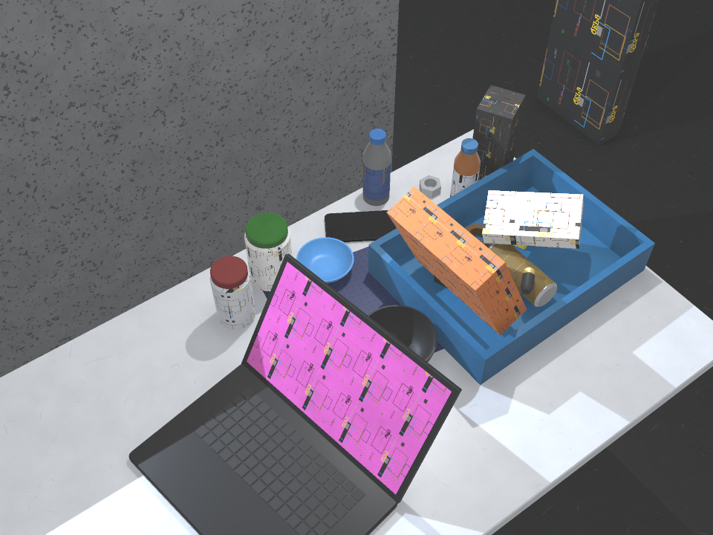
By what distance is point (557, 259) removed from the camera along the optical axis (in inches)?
62.40

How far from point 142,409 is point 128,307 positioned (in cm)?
61.9

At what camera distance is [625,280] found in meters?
1.545

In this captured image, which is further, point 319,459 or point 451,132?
point 451,132

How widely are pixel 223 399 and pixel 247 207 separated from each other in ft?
2.306

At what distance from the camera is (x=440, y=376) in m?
1.206

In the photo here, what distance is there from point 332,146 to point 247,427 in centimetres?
87.7

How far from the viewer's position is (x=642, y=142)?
2.851 meters

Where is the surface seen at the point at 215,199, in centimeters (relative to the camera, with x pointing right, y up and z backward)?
(-31.1, 15.0, -191.5)

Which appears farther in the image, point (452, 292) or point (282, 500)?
point (452, 292)

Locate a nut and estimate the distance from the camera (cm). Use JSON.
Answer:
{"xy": [431, 183], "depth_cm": 170.2}

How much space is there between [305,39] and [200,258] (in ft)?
1.870

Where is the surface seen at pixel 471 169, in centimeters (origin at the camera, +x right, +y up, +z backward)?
(21.2, 18.1, -159.3)

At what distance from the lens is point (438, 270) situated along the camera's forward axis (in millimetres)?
1438

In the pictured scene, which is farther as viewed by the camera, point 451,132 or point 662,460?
point 451,132

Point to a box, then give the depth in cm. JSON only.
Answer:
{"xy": [458, 260], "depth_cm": 132.9}

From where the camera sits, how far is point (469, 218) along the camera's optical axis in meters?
1.649

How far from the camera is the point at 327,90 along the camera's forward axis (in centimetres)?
190.6

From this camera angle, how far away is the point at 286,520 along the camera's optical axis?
126.3cm
